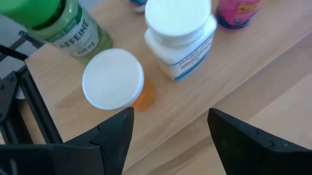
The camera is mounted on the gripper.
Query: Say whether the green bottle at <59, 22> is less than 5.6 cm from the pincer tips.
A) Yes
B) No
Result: B
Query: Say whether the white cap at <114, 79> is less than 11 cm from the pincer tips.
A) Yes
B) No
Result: A
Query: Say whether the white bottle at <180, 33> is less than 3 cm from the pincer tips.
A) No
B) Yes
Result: A
